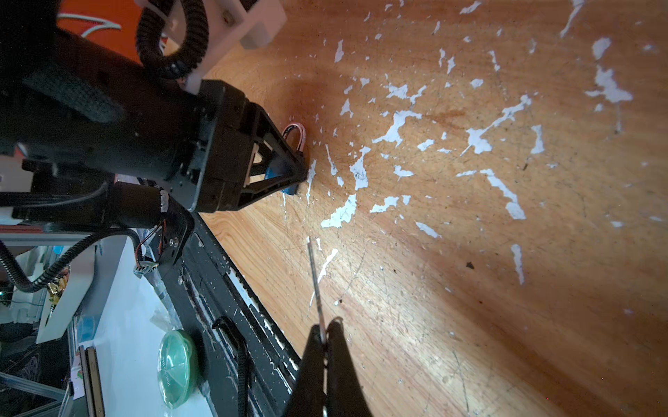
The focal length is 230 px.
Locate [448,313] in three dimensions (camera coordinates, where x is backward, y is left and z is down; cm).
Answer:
(-13.7, -7.2, 6.2)

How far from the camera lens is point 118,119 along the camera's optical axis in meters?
0.107

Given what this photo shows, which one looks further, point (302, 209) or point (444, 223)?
point (302, 209)

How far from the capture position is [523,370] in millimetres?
116

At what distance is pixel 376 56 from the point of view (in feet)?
0.619

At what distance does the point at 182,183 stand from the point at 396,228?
13.7 centimetres

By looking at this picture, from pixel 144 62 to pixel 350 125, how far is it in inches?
5.37

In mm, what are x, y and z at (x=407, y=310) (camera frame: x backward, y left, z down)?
(-150, -52, 66)

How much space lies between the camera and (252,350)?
0.758 feet

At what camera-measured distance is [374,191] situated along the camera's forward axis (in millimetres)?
175

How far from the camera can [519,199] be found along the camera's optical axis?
125 mm

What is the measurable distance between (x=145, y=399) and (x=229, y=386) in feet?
0.701

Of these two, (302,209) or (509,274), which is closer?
(509,274)

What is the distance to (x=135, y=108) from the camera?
0.368 ft

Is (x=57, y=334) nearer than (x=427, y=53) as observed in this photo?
No

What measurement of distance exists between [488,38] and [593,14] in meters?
0.044

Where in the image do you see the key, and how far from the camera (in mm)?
(315, 281), 188 mm

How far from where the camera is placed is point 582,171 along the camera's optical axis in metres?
0.113
